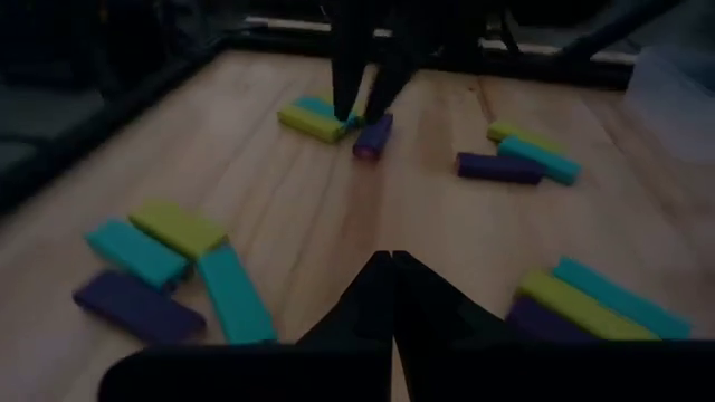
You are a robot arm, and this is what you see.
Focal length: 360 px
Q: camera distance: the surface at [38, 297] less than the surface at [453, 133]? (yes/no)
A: yes
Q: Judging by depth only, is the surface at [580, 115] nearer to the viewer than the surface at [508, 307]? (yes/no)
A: no
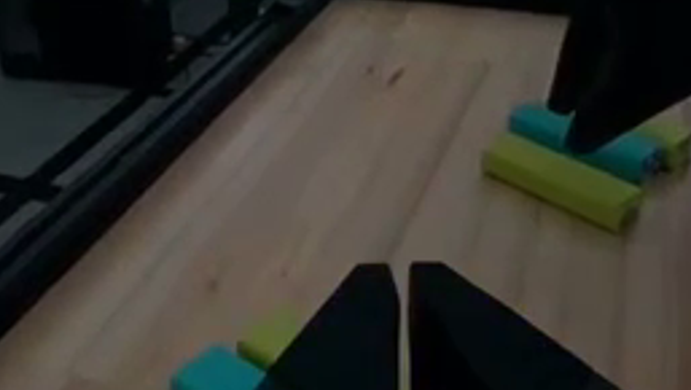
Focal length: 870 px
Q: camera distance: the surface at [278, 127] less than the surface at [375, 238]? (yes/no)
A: no
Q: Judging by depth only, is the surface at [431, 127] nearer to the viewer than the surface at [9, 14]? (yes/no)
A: yes
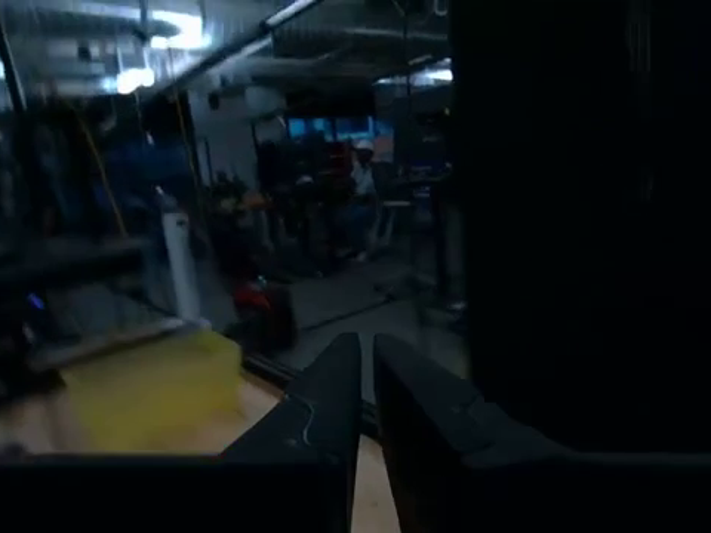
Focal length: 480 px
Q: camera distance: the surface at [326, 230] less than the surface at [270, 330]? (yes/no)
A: no
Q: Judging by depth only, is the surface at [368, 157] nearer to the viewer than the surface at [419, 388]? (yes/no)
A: no
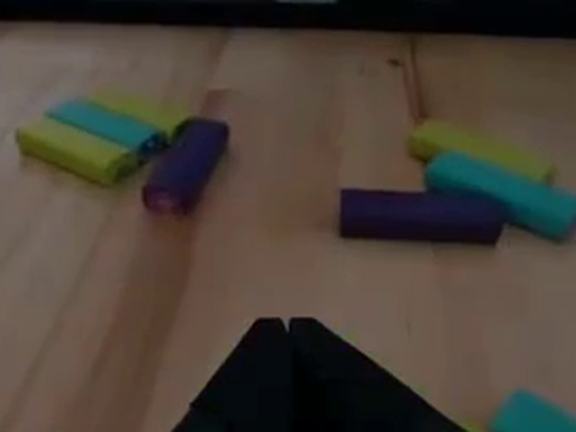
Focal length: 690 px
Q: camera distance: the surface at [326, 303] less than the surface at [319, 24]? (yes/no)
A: yes
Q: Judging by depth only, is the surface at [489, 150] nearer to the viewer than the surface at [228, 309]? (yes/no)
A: no
